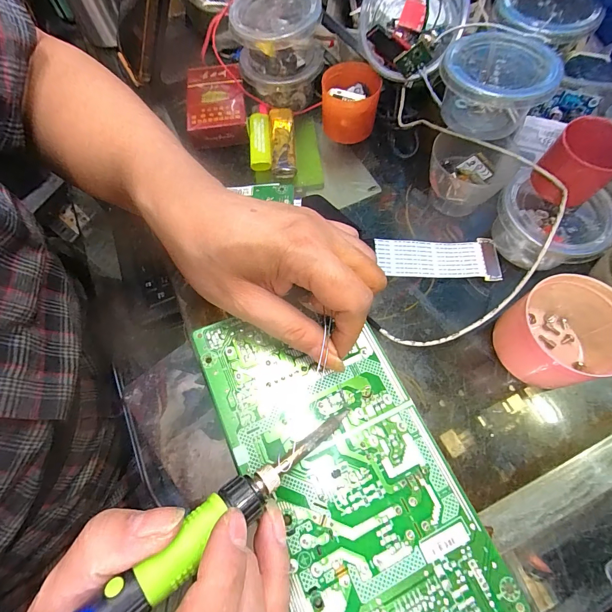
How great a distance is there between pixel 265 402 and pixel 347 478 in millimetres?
65

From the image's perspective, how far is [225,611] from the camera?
120 mm

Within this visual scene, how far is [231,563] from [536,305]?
25.7 centimetres

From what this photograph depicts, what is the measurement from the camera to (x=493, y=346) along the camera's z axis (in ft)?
0.810

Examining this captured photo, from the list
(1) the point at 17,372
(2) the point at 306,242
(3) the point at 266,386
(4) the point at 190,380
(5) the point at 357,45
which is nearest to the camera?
(2) the point at 306,242

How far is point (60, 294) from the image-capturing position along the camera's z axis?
0.292m

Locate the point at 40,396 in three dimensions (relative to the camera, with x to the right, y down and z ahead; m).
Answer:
(-0.197, 0.067, 0.256)

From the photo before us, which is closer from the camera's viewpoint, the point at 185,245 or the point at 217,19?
the point at 185,245

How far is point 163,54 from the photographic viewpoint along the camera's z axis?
0.424 m

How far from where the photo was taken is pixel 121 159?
0.231 meters

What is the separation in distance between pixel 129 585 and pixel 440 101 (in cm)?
36.0

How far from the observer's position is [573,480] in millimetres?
221

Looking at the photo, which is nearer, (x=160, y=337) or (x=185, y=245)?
(x=185, y=245)

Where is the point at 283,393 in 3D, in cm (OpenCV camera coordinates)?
(-1.4, 5.5, 21.8)

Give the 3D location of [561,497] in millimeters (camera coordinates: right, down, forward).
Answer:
(160, 121, 217)

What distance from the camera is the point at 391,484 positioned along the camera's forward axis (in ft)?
0.653

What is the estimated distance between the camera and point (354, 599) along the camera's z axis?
177 millimetres

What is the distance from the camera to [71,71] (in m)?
0.273

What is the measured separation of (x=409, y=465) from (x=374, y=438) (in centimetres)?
2.5

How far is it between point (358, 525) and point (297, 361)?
98 millimetres

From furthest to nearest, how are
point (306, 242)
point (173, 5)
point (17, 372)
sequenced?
point (173, 5), point (17, 372), point (306, 242)

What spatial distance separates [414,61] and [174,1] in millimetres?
327

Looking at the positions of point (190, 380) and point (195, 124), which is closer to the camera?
point (195, 124)
